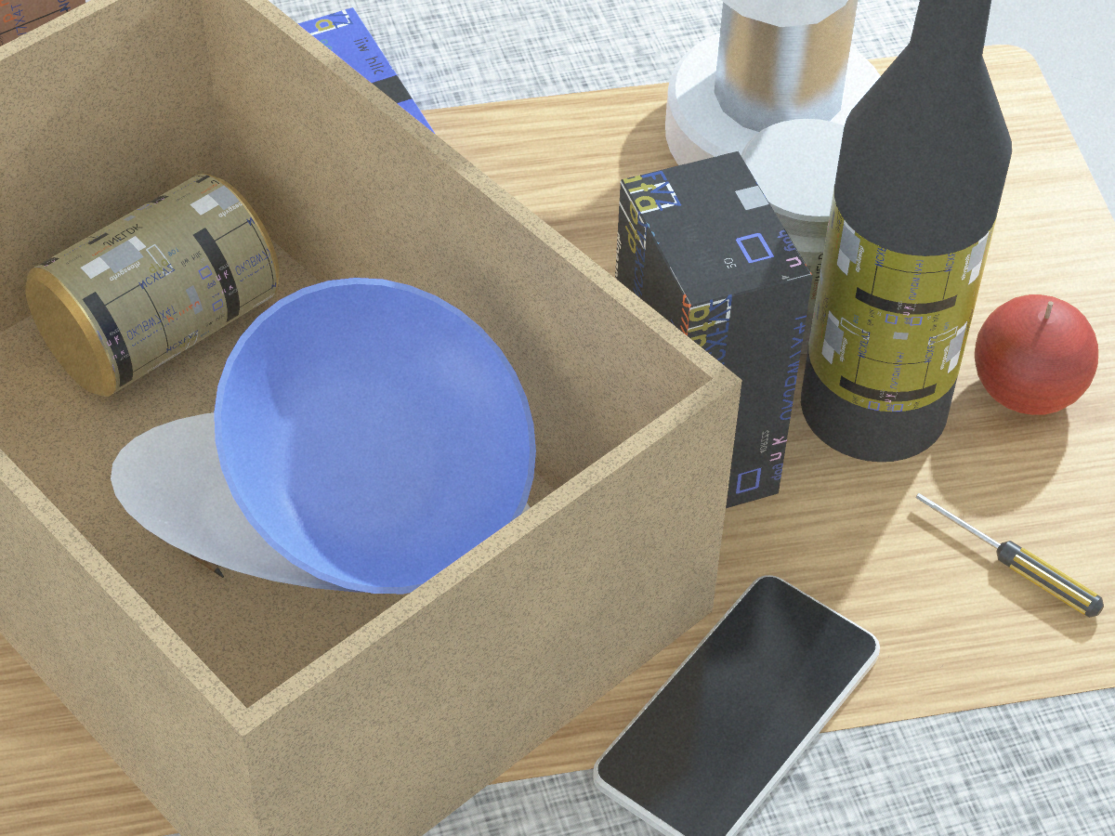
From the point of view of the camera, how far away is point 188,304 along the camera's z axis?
3.596 feet

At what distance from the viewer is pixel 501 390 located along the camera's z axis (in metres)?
0.994

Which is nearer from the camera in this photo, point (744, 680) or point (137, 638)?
point (137, 638)

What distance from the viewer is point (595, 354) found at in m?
0.985

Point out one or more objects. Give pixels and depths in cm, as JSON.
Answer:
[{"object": "bowl", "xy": [373, 433], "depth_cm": 98.9}, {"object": "screwdriver", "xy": [1034, 568], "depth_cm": 105.4}]

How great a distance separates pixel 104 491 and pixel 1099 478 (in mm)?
497

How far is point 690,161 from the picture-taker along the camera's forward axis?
1.223 meters

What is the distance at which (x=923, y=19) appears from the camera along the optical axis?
0.928 m

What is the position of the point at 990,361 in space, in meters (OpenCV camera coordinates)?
(0.217, -0.028, 1.104)

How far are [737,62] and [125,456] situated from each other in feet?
1.311

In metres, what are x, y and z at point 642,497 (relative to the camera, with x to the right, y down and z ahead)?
(0.036, 0.033, 0.919)

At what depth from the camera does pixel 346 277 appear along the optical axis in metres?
1.148

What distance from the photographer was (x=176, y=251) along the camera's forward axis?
109.3cm

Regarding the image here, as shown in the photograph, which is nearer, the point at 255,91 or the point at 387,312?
the point at 387,312

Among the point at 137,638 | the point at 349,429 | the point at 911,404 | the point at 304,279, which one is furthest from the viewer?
the point at 304,279

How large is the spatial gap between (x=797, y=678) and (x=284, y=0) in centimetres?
56.0

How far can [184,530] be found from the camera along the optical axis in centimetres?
97.7

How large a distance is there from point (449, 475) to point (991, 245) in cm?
37.8
